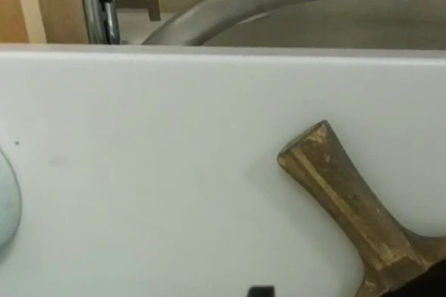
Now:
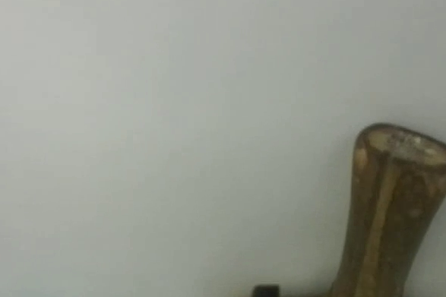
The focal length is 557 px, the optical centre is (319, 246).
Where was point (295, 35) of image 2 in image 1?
[438, 132]
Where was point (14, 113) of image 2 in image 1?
[193, 146]
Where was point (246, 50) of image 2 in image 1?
[403, 135]
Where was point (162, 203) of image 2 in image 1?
[284, 228]
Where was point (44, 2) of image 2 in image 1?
[272, 80]
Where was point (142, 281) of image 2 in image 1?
[227, 292]
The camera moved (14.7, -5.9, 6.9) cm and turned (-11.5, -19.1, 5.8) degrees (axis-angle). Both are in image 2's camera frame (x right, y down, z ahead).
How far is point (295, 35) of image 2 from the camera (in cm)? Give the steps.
Same point in image 1: (438, 132)
Lens distortion: small
Without the rotation = (438, 132) rotated by (11.5, 19.1, -5.8) degrees = (652, -44)
Disparity in x = 652 - 295 = 357 px
Pixels from centre = 652 - 319 = 333 px
Depth = (focal length * move right - pixels from centre * move ahead) / disparity = (557 * 14.7 - 333 * 6.9) / 357 = (8187.9 - 2297.7) / 357 = 5890.2 / 357 = 16.5 cm
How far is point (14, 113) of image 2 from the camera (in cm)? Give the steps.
Same point in image 1: (193, 146)
Lens distortion: small
Without the rotation = (193, 146) rotated by (11.5, 19.1, -5.8) degrees = (364, 32)
Disparity in x = 364 - 14 = 350 px
Pixels from centre = 364 - 319 = 45 px
Depth = (focal length * move right - pixels from centre * move ahead) / disparity = (557 * 14.7 - 45 * 6.9) / 350 = (8187.9 - 310.5) / 350 = 7877.4 / 350 = 22.5 cm
